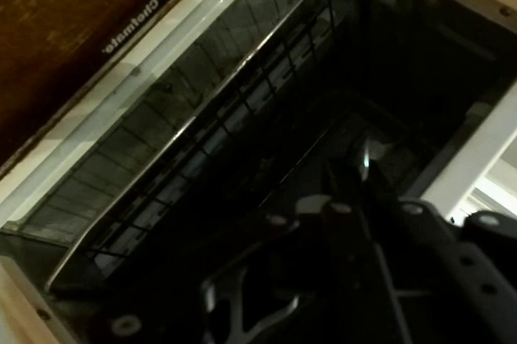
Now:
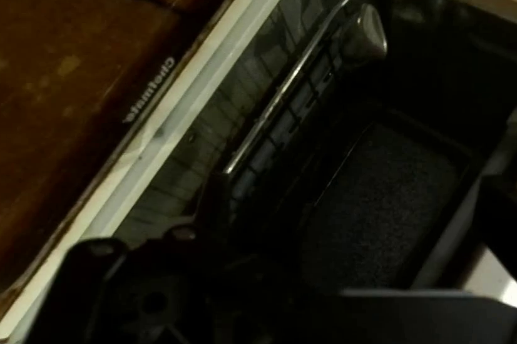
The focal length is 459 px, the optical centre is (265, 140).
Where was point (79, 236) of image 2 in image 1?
[45, 155]
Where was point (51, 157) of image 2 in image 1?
[31, 78]
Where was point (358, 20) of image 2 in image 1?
[340, 1]
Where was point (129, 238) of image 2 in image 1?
[93, 173]
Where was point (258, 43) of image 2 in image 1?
[244, 10]
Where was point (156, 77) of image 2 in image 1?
[139, 15]
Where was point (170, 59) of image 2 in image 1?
[154, 1]
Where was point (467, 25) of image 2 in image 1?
[435, 14]
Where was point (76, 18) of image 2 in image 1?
out of view
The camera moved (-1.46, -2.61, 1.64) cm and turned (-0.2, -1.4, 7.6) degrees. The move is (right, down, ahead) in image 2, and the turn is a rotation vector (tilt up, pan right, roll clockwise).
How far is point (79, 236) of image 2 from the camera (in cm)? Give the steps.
Match in image 1: (45, 155)
Lens distortion: small
Without the rotation = (45, 155) rotated by (0.2, 1.4, -7.6) degrees = (62, 181)
Shift in y = 181 − 236 = -55 px
Pixels from centre = 181 − 140 = 41 px
Depth = (focal length × move down − pixels from centre × move ahead) ÷ shift = (459 × (-2.61) − 41 × 1.64) ÷ (-55) = (-1197.99 − 67.24) ÷ (-55) = -1265.23 ÷ (-55) = 23.0 cm
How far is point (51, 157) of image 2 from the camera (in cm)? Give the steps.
Match in image 1: (31, 78)
Lens distortion: small
Without the rotation = (31, 78) rotated by (0.2, 1.4, -7.6) degrees = (39, 108)
Shift in y = 108 − 157 = -49 px
Pixels from centre = 108 − 140 = -32 px
Depth = (focal length × move down − pixels from centre × move ahead) ÷ shift = (459 × (-2.61) − (-32) × 1.64) ÷ (-49) = (-1197.99 − (-52.48)) ÷ (-49) = -1145.51 ÷ (-49) = 23.4 cm
